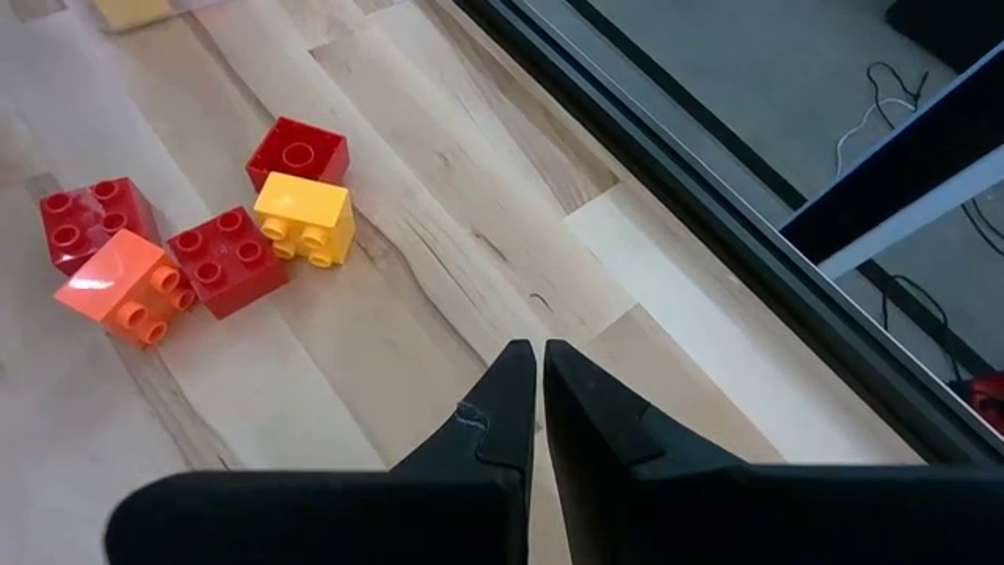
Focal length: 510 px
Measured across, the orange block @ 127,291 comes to 0.034 metres.
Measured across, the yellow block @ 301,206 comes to 0.039 metres.
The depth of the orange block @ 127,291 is 0.174 metres.
